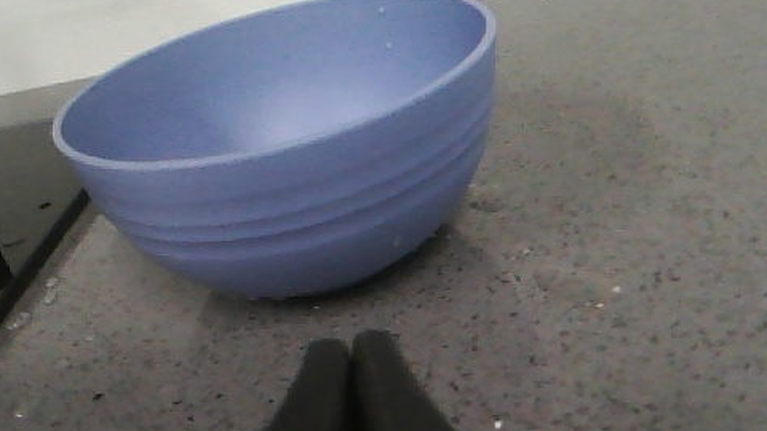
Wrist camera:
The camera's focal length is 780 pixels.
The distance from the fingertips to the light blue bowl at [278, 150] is 0.093 meters.
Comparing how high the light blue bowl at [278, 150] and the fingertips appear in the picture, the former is higher.
